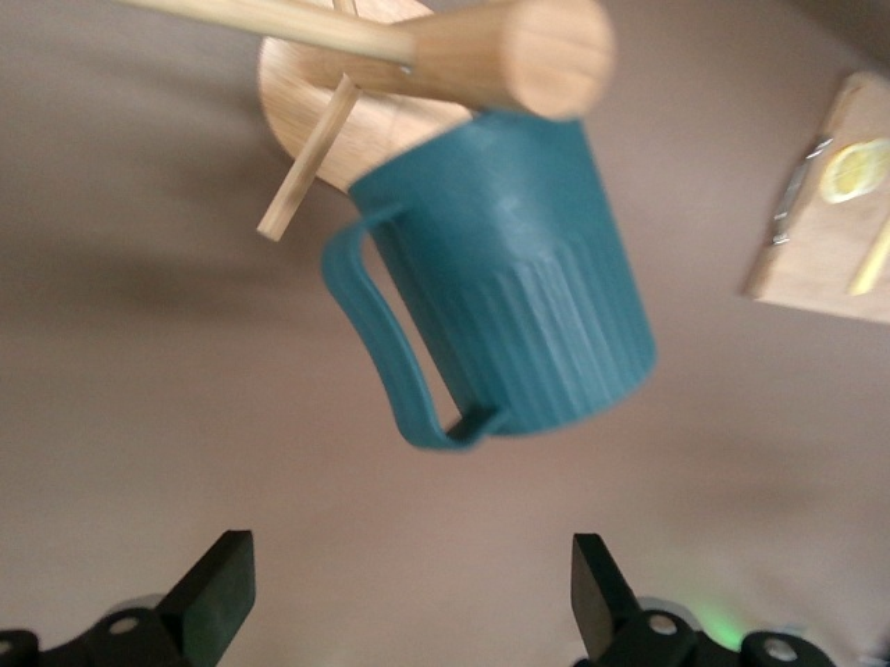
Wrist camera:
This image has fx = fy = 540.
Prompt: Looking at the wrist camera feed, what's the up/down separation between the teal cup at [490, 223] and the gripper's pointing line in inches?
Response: up: 3.8 inches

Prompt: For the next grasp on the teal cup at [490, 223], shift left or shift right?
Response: right

